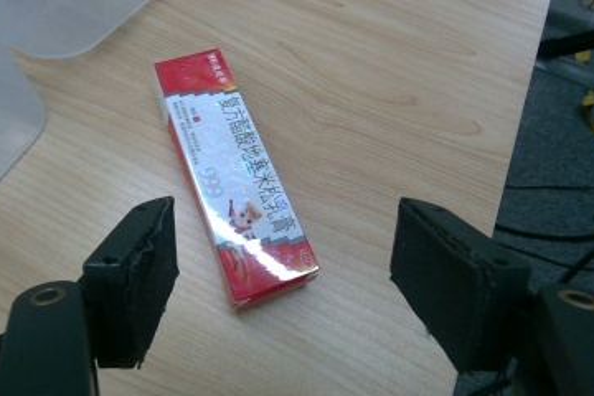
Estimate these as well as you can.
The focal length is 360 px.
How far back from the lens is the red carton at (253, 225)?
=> 16 cm
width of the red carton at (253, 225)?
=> 4 cm
